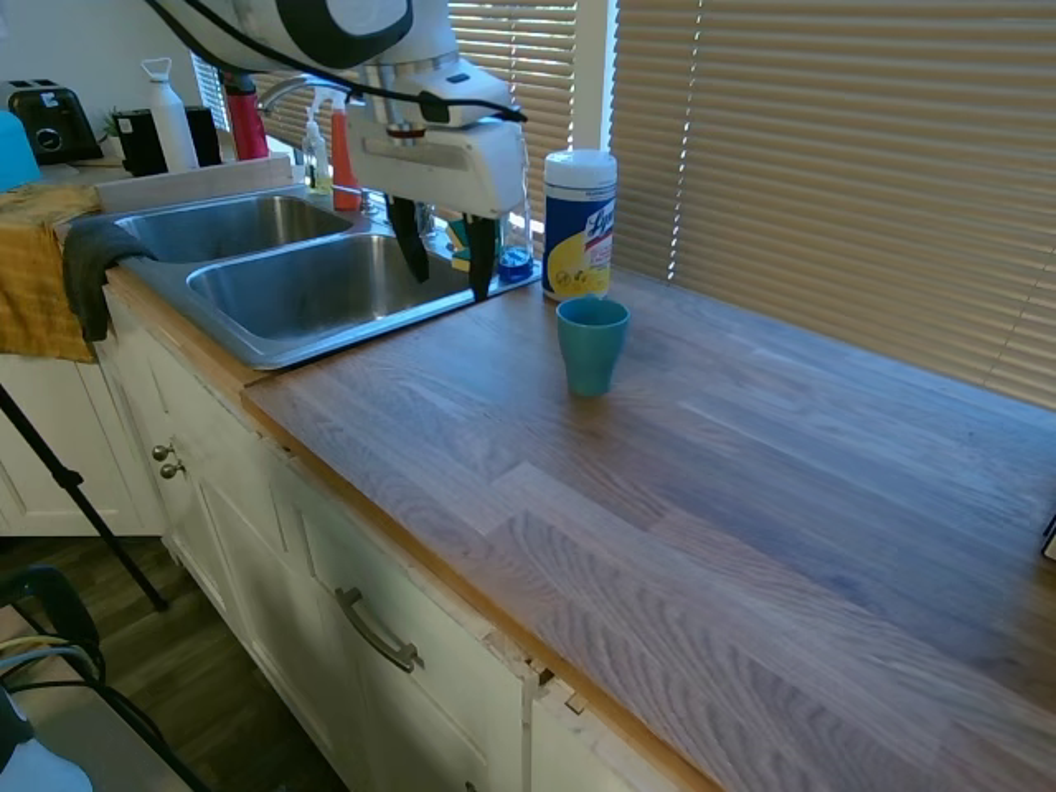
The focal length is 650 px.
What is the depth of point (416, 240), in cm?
66.9
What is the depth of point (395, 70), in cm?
51.3
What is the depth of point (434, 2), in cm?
50.0
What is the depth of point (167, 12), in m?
0.469
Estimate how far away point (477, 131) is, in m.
0.517
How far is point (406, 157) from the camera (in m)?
0.588
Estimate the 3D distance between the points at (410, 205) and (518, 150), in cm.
15.2
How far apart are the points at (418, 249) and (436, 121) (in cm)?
17.4
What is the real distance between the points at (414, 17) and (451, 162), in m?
0.114
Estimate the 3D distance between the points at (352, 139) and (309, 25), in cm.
20.5
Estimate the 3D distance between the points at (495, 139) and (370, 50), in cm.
11.5
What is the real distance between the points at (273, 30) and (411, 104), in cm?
11.8
